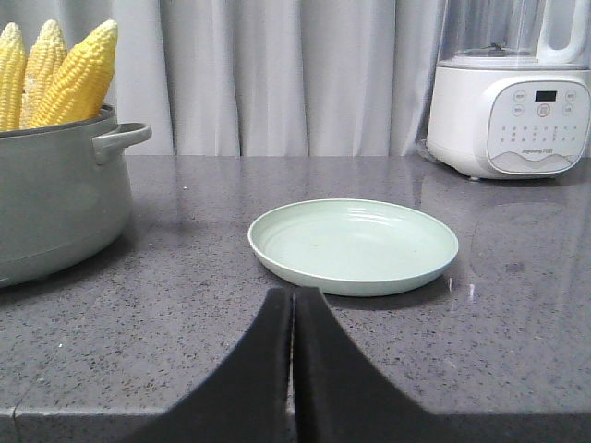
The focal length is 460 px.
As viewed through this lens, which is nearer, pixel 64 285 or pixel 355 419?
pixel 355 419

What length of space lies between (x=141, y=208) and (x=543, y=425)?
0.484 meters

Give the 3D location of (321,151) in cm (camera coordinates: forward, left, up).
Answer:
(87.5, -4.3, 10.8)

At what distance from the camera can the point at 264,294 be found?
0.384m

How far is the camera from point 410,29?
31.56 inches

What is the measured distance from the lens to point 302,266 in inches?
16.45

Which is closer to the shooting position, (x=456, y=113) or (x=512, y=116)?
(x=512, y=116)

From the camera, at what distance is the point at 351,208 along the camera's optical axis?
521 millimetres

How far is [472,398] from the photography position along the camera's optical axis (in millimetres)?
278

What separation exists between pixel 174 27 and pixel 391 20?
37.6cm

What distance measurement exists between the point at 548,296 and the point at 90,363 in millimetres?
359

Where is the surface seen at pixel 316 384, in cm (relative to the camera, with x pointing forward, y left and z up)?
(7.5, -0.3, -2.9)

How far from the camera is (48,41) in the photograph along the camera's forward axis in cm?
48.0

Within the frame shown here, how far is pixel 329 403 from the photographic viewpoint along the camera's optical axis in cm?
6.8

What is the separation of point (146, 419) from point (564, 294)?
33.9 cm

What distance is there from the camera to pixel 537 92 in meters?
0.628

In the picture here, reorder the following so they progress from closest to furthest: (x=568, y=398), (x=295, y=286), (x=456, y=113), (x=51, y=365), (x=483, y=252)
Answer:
(x=568, y=398)
(x=51, y=365)
(x=295, y=286)
(x=483, y=252)
(x=456, y=113)

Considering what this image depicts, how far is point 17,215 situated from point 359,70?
0.621 m

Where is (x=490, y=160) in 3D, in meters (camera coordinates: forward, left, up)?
(0.659, -0.274, 0.069)

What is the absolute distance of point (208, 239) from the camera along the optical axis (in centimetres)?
49.3

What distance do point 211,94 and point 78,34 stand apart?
0.791 feet

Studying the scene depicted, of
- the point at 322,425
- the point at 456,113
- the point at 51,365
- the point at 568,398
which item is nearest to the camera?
the point at 322,425

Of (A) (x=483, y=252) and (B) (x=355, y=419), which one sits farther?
(A) (x=483, y=252)
